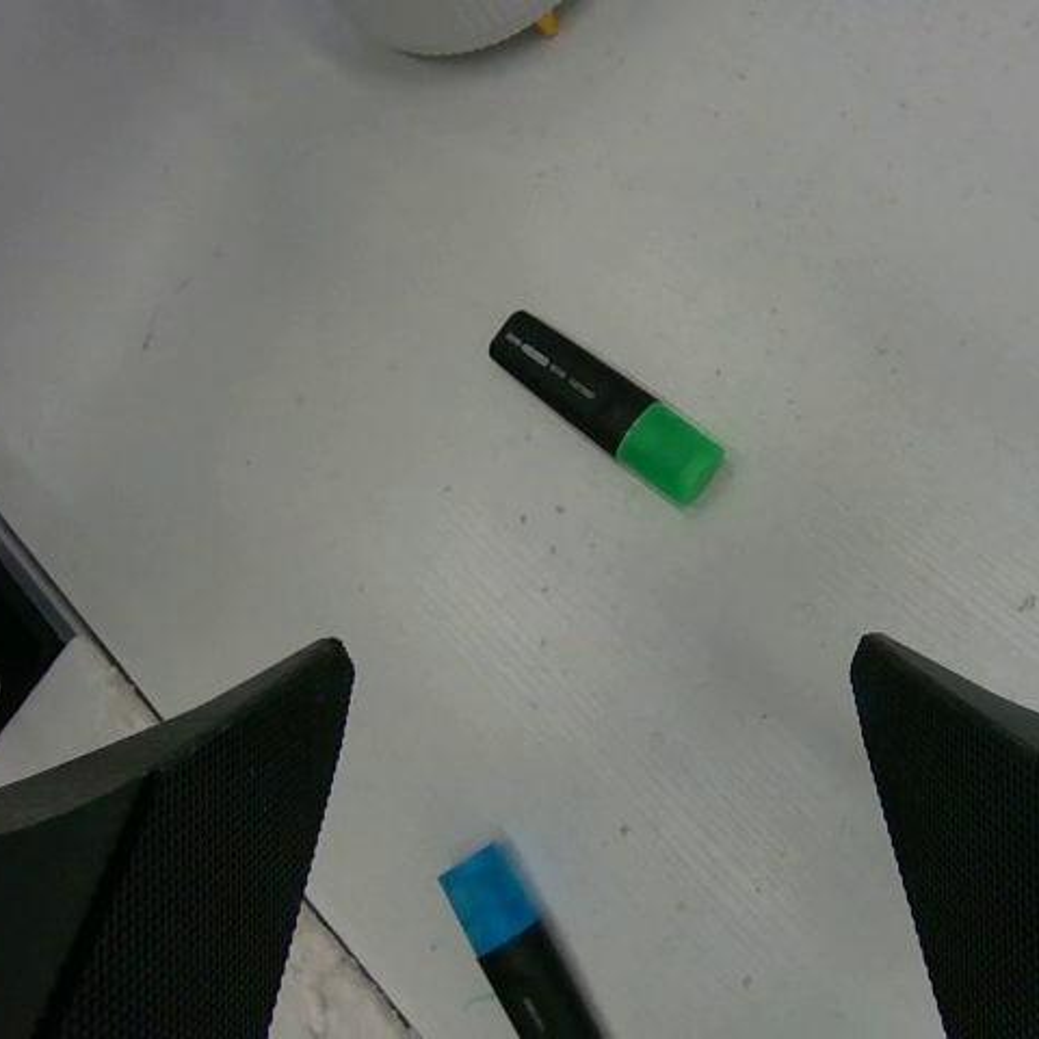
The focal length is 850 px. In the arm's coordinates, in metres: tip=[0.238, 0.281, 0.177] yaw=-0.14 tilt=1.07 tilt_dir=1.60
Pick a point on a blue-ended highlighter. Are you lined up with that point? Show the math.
Blue-ended highlighter: pixel (518, 957)
Going straight down, the gripper lands at: (743, 654)
Error right in the image: about -0.079 m
Error up in the image: about -0.106 m
Image right, in the arm's axes = (cos(yaw), sin(yaw)) = (cos(-0.14), sin(-0.14)) = (0.990, -0.140)
Image up, in the arm's axes = (-sin(yaw), cos(yaw)) = (0.140, 0.990)
Move = error right * image right + error up * image up = -0.079 * (0.990, -0.140) + (-0.106) * (0.140, 0.990) = (-0.093, -0.094) m
Target = tip + move = (0.238, 0.281) + (-0.093, -0.094) = (0.145, 0.187) m
Distance to move = sqrt((-0.093)^2 + (-0.094)^2) = 0.132 m
Lined up (within 0.02 m)? 0.132 >= 0.02, so no
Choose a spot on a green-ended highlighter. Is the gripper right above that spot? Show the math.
Green-ended highlighter: pixel (600, 401)
Going straight down, the gripper lands at: (743, 654)
Error right in the image: about -0.049 m
Error up in the image: about 0.094 m
Image right, in the arm's axes = (cos(yaw), sin(yaw)) = (cos(-0.14), sin(-0.14)) = (0.990, -0.140)
Image up, in the arm's axes = (-sin(yaw), cos(yaw)) = (0.140, 0.990)
Move = error right * image right + error up * image up = -0.049 * (0.990, -0.140) + 0.094 * (0.140, 0.990) = (-0.035, 0.100) m
Target = tip + move = (0.238, 0.281) + (-0.035, 0.100) = (0.203, 0.381) m
Distance to move = sqrt((-0.035)^2 + 0.100^2) = 0.106 m
Lined up (within 0.02 m)? 0.106 >= 0.02, so no
